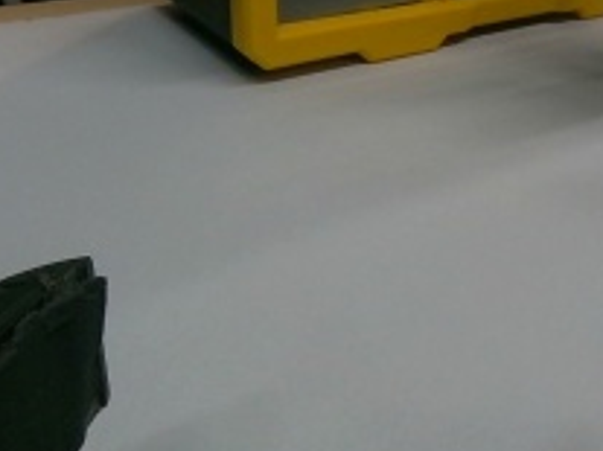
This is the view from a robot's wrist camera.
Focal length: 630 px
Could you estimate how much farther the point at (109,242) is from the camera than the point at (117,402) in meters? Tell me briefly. The point at (109,242) sits deeper in the scene than the point at (117,402), by 0.056 metres.
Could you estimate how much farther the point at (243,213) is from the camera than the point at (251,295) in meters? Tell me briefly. The point at (243,213) sits deeper in the scene than the point at (251,295), by 0.036 metres.
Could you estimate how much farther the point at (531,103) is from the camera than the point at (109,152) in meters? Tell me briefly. The point at (531,103) sits deeper in the scene than the point at (109,152), by 0.051 metres.
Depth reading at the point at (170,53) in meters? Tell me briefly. Seen from the camera, the point at (170,53) lies at a depth of 0.366 metres.
